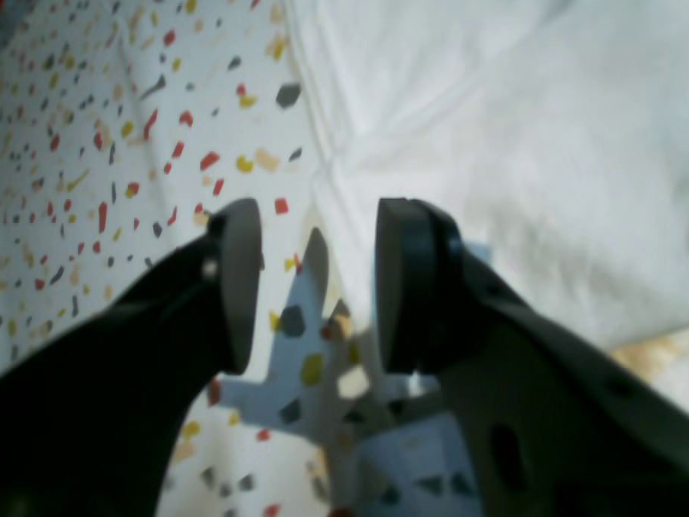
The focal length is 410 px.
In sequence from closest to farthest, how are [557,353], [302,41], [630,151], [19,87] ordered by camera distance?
1. [557,353]
2. [630,151]
3. [302,41]
4. [19,87]

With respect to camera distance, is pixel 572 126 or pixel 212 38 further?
pixel 212 38

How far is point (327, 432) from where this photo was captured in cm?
16.6

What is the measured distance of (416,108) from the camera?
6.52 inches

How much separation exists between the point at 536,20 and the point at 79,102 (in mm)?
325

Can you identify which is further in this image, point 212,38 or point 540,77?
point 212,38

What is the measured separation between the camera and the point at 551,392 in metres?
0.062

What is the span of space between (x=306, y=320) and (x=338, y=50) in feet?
0.409

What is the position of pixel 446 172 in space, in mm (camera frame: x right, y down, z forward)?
(38, -32, 156)

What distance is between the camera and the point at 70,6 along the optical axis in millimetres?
346

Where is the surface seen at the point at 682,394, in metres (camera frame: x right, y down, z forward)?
(0.092, 0.037, 0.114)

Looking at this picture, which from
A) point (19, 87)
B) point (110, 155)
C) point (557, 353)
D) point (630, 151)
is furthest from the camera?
point (19, 87)

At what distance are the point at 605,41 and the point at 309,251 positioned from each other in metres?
0.130

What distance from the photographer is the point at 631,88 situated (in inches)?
5.12

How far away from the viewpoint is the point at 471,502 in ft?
0.446

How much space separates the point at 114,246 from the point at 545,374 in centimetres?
26.8

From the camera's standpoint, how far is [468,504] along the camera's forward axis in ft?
0.447

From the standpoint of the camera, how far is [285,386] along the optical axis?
7.06 inches

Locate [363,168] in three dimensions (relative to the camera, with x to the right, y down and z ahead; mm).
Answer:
(8, -38, 174)

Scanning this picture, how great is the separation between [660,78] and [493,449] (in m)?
0.123

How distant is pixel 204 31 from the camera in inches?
9.52

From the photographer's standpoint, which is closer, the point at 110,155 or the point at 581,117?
the point at 581,117

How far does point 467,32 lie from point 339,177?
0.244 ft
